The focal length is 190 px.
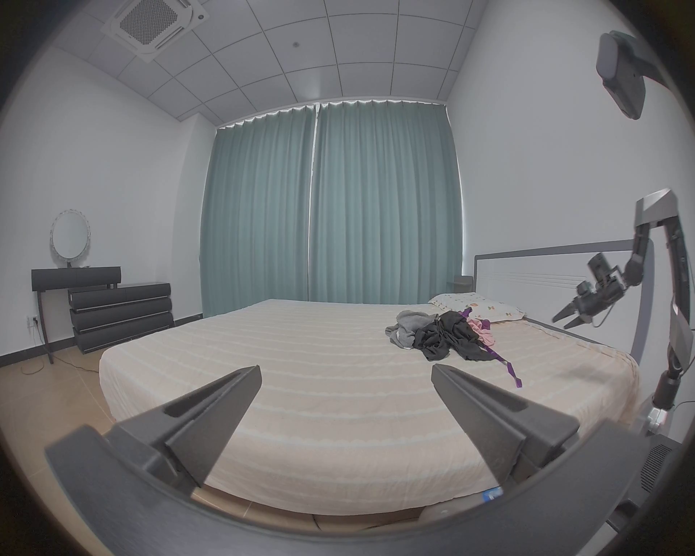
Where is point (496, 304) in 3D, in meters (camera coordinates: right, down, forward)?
(0.954, 0.172, 0.991)

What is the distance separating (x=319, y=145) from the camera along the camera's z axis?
195.0 cm

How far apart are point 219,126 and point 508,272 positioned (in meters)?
4.002

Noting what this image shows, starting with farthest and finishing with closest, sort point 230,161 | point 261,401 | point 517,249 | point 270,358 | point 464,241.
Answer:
1. point 230,161
2. point 464,241
3. point 517,249
4. point 270,358
5. point 261,401

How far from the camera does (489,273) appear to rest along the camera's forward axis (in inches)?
51.87

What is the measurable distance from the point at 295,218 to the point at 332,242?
1.703 feet

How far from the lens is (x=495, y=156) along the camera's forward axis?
1092 millimetres

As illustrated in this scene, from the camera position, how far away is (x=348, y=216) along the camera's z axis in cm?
196.9

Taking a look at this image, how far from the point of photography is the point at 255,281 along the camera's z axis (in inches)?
83.55

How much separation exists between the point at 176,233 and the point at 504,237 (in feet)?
11.054

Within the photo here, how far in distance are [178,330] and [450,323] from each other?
1269 millimetres

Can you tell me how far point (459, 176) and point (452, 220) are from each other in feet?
1.770

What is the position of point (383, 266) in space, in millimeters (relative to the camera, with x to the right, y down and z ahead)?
(388, -121, 1966)

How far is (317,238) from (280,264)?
524 millimetres

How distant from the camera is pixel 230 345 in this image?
0.650m

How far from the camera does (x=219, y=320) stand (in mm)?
955

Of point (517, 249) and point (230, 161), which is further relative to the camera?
point (230, 161)

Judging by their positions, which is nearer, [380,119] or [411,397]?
[411,397]

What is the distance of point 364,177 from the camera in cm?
192.2

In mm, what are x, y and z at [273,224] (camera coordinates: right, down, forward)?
(-859, -622, 2056)

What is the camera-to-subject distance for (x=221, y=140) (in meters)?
2.086

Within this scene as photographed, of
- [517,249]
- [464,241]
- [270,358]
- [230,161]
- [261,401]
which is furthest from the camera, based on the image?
[230,161]

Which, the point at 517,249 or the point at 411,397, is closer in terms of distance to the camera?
the point at 411,397
